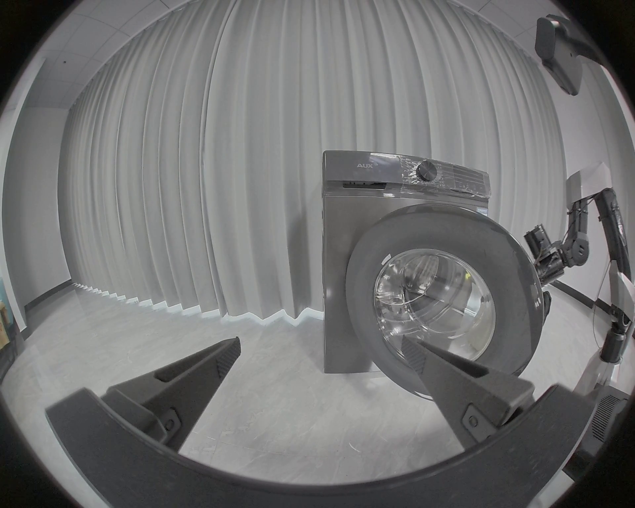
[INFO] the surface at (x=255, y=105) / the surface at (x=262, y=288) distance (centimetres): 102.7
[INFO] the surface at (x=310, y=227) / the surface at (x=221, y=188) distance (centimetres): 54.5
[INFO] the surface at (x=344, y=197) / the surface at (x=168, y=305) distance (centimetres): 148.9
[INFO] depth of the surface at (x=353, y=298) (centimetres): 48.9
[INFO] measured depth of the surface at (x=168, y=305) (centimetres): 106.0
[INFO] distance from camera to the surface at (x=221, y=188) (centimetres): 84.4
